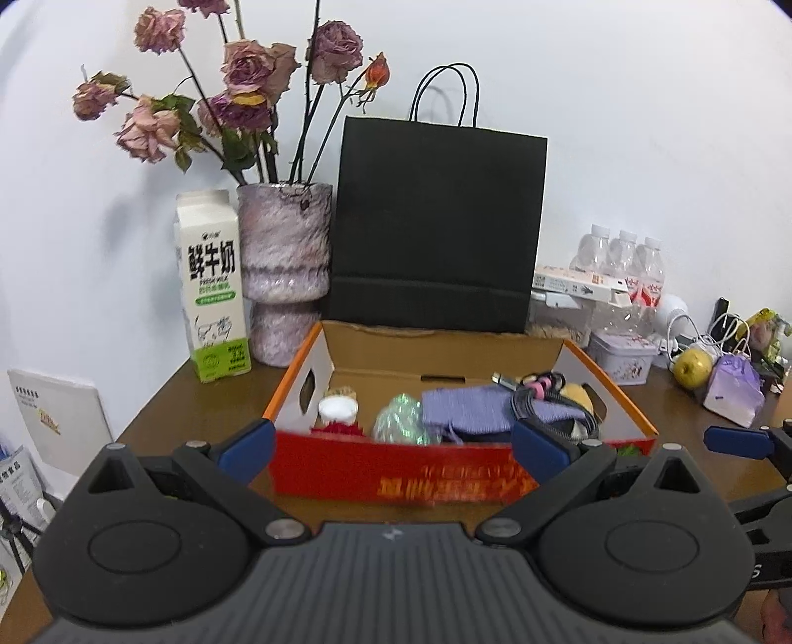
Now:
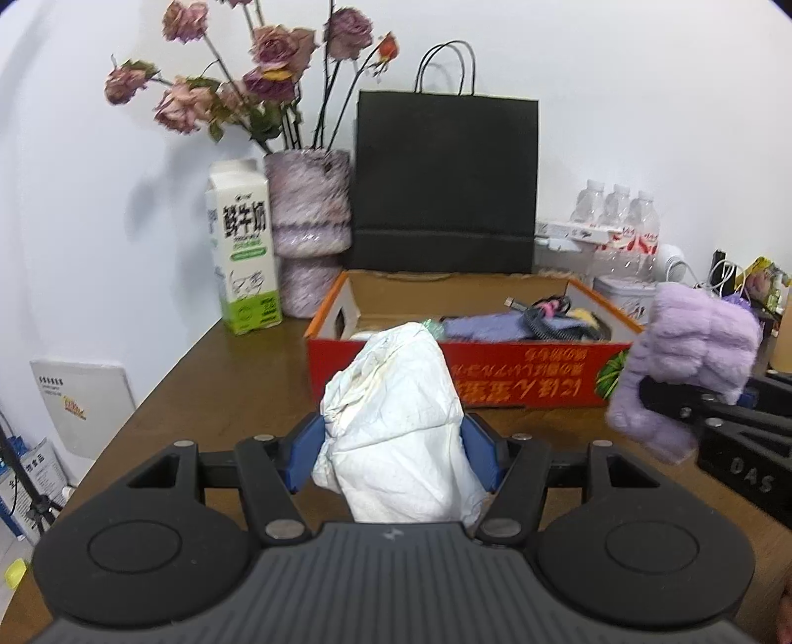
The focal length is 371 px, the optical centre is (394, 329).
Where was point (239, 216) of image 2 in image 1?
[205, 256]
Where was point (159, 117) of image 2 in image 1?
[120, 142]
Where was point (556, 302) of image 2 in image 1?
[548, 380]
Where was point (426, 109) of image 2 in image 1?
[419, 143]
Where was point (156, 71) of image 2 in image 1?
[127, 85]
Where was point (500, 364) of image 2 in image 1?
[477, 465]
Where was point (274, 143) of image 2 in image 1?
[248, 173]
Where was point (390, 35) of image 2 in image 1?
[380, 57]
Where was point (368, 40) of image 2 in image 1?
[356, 60]
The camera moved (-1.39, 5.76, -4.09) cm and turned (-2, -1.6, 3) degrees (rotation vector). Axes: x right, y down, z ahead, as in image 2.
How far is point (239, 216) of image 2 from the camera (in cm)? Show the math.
Match in image 1: (205, 256)
Lens distortion: too large to triangulate
Depth by eye ≈ 42.3 cm
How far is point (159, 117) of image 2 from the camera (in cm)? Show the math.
Match in image 1: (120, 142)
Lens distortion: too large to triangulate
Depth by eye ≈ 30.5 cm
